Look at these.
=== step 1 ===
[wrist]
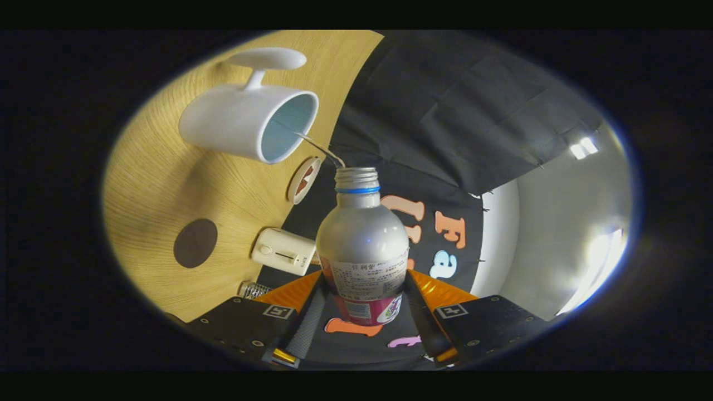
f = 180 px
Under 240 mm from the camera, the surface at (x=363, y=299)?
Yes.
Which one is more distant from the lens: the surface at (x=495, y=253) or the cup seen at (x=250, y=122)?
The surface at (x=495, y=253).
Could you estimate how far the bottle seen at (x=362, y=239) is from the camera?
Approximately 101 mm.
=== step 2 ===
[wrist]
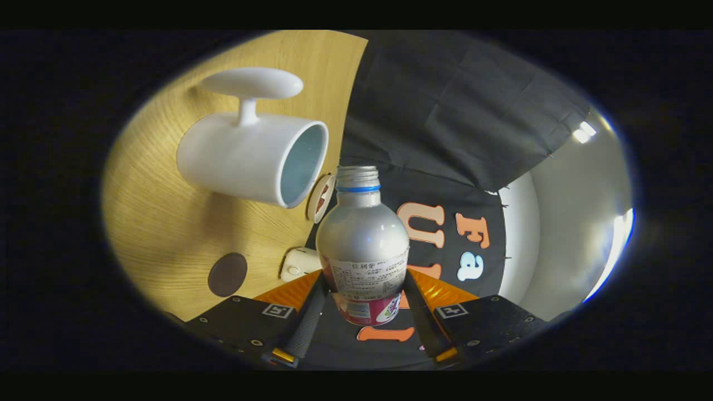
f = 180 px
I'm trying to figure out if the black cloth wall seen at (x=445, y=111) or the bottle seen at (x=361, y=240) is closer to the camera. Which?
The bottle.
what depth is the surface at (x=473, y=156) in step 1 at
Approximately 824 mm.
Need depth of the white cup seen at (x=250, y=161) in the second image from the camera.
Approximately 75 mm.
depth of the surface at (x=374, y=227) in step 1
Approximately 104 mm.
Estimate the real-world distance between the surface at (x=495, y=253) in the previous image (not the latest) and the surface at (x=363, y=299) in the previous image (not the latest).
Approximately 1983 mm.
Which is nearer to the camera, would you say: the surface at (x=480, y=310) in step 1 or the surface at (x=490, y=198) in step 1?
The surface at (x=480, y=310) in step 1.
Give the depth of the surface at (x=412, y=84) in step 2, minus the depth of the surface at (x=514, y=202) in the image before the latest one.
-1120 mm.
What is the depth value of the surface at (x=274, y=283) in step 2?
Approximately 447 mm.
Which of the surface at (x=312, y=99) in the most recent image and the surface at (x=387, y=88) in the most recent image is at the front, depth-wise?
The surface at (x=312, y=99) in the most recent image.
